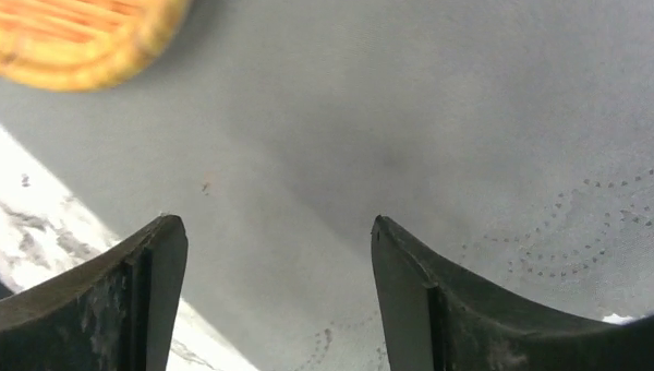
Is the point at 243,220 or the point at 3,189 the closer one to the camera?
the point at 243,220

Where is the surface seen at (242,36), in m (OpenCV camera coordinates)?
(-0.029, -0.051, 0.158)

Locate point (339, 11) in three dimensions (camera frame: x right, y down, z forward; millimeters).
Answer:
(4, -55, 147)

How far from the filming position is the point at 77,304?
0.254ft

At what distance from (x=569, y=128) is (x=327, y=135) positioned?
0.08 metres

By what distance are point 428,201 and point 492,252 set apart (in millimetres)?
32

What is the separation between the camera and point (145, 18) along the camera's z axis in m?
0.14

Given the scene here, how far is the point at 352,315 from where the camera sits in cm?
21.0

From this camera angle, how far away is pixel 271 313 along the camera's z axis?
0.730 ft

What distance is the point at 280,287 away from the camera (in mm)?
212

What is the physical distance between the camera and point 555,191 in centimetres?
16.3

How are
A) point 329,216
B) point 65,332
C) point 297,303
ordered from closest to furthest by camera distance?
point 65,332 < point 329,216 < point 297,303

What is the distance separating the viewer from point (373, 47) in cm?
15.1

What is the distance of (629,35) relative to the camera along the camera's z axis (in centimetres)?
13.3

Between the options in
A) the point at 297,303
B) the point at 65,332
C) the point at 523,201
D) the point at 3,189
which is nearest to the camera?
the point at 65,332

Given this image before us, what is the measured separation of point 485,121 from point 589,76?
3.1 centimetres

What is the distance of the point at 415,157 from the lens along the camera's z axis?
0.17 metres

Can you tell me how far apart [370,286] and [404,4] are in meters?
0.11

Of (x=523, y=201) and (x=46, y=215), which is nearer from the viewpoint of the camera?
(x=523, y=201)

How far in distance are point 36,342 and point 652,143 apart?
165 millimetres

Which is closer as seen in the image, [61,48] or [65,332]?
[65,332]

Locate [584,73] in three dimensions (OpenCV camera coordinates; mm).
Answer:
(75, -33, 142)

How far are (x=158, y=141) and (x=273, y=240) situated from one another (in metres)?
0.06
